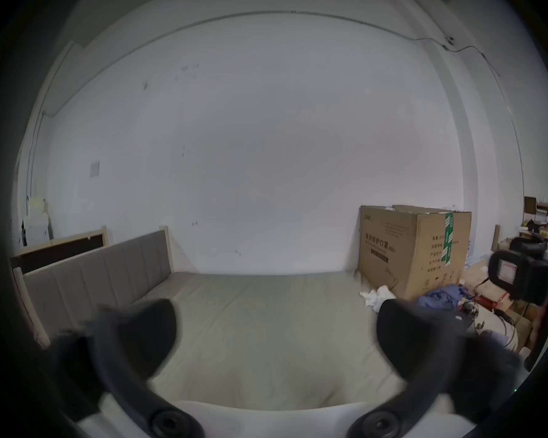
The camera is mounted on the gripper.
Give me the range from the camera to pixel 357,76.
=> approximately 1072 mm
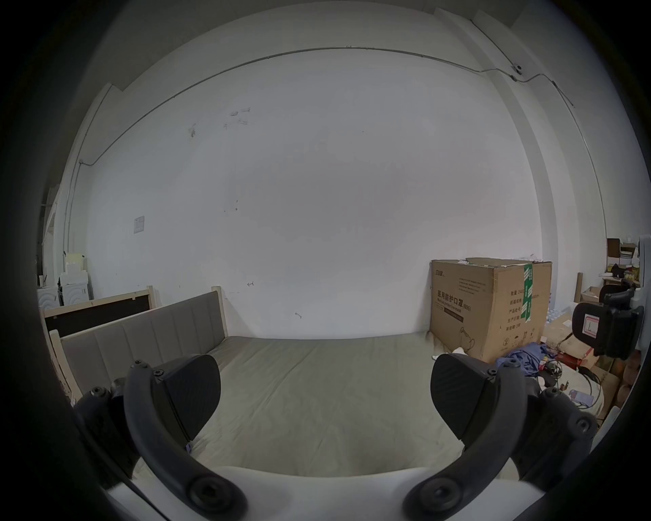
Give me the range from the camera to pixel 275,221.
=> approximately 1252 mm
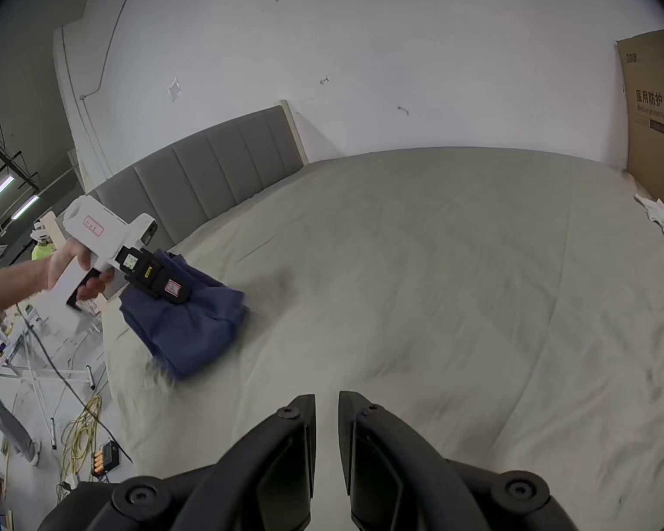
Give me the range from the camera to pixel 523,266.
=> approximately 242 mm
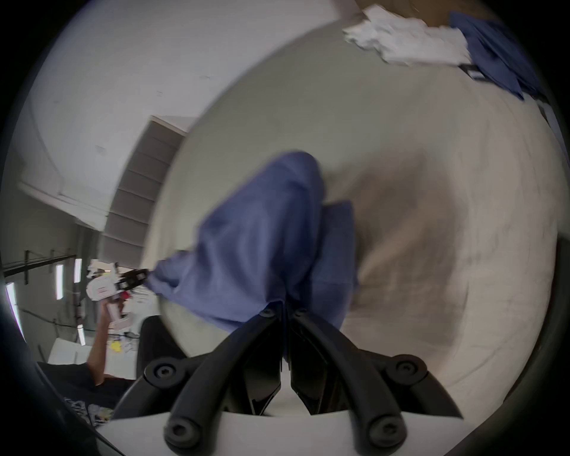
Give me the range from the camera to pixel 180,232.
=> approximately 410 mm
